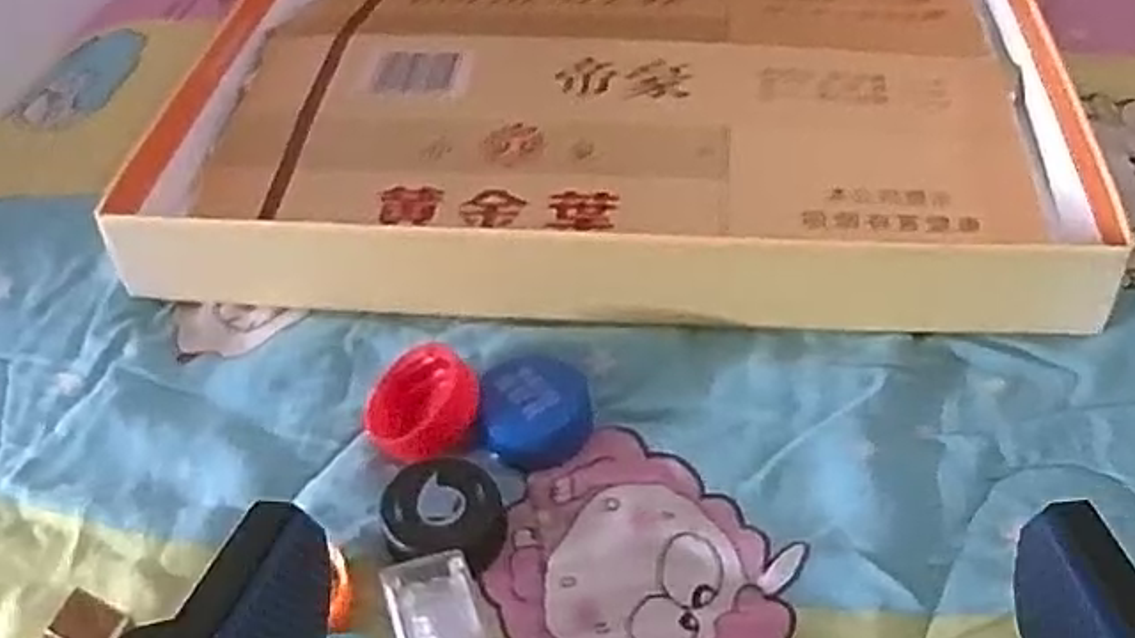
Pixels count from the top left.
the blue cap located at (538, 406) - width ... 3cm.
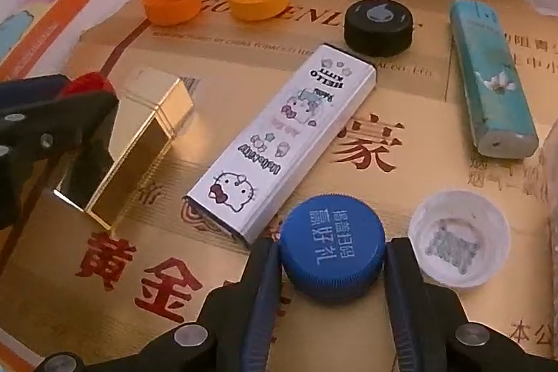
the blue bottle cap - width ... 3cm.
